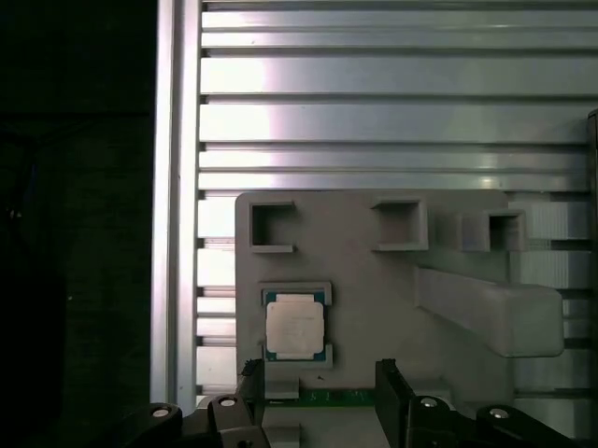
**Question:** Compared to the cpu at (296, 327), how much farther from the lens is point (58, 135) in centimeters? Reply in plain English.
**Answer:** That's about 84.2 centimetres.

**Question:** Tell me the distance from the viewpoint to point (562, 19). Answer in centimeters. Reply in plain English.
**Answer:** About 30.1 centimetres.

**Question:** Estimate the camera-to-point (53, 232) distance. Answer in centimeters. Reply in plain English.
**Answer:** Approximately 115.2 centimetres.

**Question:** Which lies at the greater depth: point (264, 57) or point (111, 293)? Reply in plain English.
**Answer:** It would be point (111, 293).

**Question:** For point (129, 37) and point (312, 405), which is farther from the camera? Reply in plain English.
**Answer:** Point (129, 37) is deeper.

